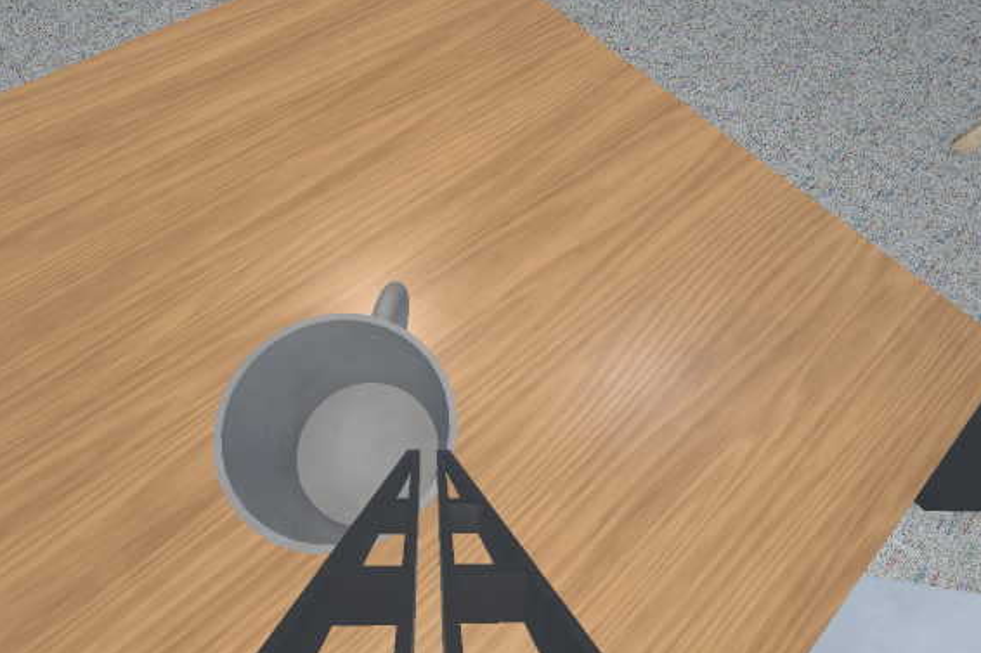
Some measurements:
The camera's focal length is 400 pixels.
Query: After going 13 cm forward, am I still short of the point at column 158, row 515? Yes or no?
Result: No
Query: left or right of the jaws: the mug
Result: Left
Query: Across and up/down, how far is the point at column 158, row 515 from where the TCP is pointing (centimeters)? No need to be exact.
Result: 15 cm left, 8 cm down
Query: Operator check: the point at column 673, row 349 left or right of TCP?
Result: Right
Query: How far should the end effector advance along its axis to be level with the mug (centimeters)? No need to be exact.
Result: About 12 cm
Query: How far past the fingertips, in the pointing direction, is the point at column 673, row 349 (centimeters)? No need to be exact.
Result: About 15 cm
